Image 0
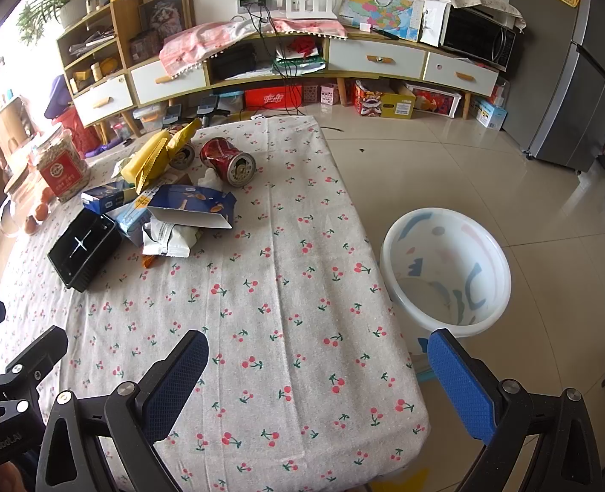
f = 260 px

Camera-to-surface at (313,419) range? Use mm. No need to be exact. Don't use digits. One hundred eighty-six millimetres
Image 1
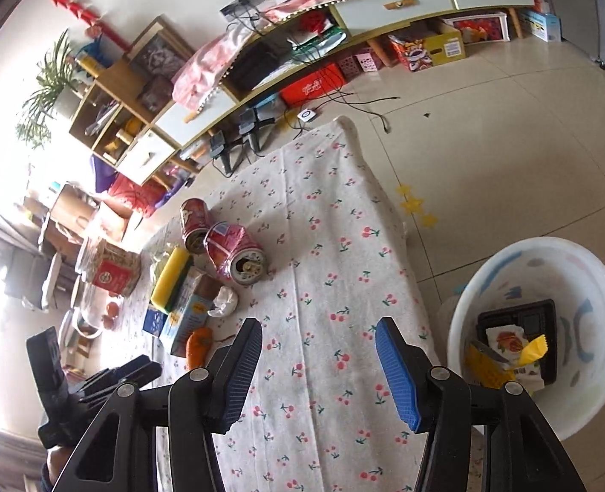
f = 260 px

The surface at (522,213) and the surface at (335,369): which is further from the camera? The surface at (522,213)
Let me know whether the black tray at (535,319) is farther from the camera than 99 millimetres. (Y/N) Y
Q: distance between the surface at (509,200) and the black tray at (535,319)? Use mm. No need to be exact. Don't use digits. Three hundred fifty-six millimetres
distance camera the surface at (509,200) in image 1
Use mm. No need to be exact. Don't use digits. Four hundred fifty-five millimetres
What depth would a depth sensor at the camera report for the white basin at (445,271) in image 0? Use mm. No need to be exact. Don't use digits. Four hundred thirteen millimetres
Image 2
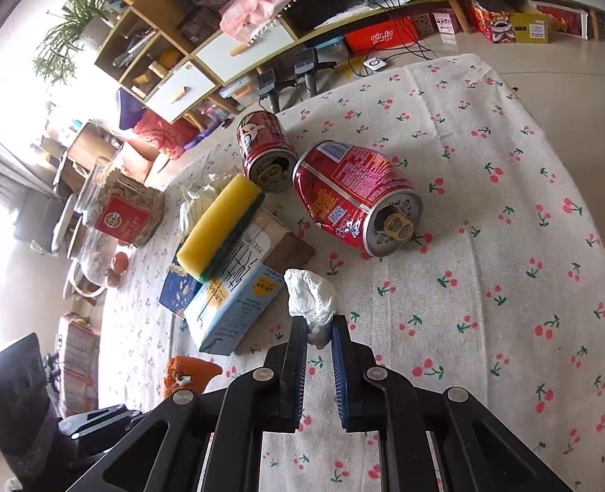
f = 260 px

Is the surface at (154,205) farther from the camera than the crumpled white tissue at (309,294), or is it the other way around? The surface at (154,205)
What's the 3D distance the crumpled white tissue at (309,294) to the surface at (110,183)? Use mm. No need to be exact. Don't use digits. Three hundred sixty-eight millimetres
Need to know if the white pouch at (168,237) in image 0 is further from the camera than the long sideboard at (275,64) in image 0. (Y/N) N
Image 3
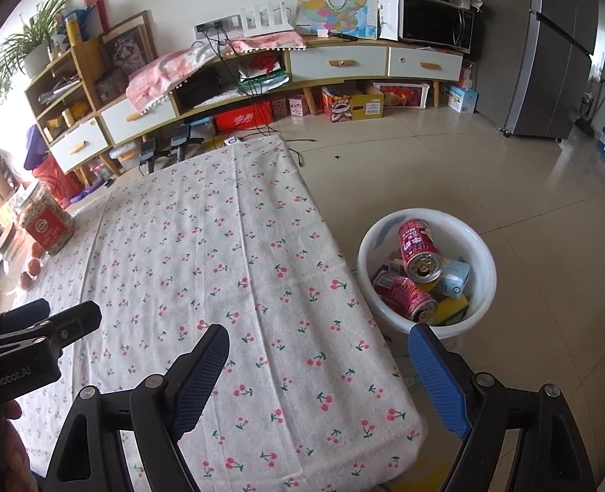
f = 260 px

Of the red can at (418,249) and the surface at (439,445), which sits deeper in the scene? The surface at (439,445)
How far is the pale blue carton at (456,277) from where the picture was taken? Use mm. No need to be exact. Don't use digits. Three hundred five millimetres
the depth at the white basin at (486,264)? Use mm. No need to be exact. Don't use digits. Two hundred eighty-five millimetres
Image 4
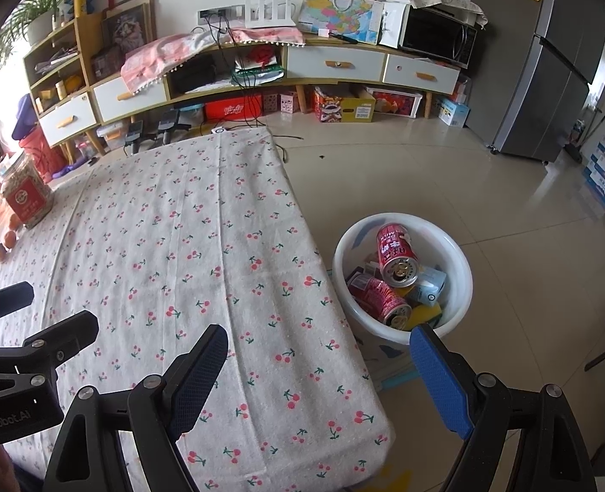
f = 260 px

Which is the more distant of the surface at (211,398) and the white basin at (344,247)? The white basin at (344,247)
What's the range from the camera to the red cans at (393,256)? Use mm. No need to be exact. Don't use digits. Three hundred two millimetres
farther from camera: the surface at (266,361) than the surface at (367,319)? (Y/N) N
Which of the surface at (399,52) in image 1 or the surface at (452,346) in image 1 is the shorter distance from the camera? The surface at (452,346) in image 1
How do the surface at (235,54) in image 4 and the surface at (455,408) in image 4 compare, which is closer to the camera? The surface at (455,408) in image 4
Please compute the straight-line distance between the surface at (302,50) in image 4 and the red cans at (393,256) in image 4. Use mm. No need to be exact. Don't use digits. One thousand seventy millimetres
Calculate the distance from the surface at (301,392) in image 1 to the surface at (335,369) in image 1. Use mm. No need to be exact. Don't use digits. Forty-one millimetres
